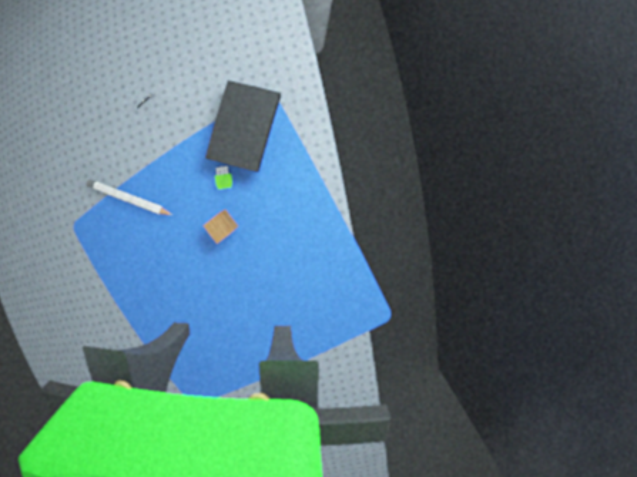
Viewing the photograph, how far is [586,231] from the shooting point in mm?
396

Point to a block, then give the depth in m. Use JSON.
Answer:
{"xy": [221, 225], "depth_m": 0.387}

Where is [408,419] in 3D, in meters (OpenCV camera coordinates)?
(0.424, 0.838, 1.378)

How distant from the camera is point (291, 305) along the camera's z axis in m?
0.442

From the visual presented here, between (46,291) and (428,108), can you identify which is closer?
(46,291)

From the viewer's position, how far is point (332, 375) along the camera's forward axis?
470mm

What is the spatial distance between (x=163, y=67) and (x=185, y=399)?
43.3 cm

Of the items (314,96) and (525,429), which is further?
(525,429)

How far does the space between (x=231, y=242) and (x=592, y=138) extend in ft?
1.685

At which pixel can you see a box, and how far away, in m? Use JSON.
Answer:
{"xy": [242, 126], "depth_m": 0.365}

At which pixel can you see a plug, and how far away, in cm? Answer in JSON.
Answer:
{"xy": [223, 178], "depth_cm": 39.5}

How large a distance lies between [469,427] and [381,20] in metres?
1.869

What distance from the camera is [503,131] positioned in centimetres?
56.8

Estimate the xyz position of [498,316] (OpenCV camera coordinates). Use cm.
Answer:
(44.4, 19.1, 73.8)

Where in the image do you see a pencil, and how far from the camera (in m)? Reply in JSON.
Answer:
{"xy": [127, 197], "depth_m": 0.390}

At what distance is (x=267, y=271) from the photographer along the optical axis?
430 mm

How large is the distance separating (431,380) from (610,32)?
1.402 metres

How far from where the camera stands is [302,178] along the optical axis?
407mm

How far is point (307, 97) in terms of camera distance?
0.387 metres

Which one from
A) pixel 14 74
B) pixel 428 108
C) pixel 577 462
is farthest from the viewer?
pixel 428 108

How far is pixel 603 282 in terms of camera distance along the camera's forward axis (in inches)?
14.51
